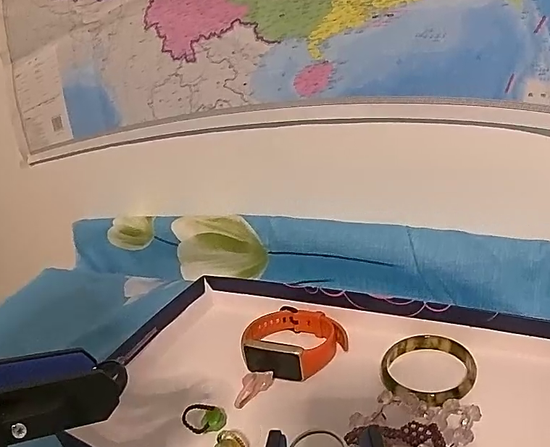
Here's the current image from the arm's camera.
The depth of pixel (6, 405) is 4.5 inches.
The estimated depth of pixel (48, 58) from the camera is 21.0 inches.
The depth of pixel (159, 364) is 12.5 inches.
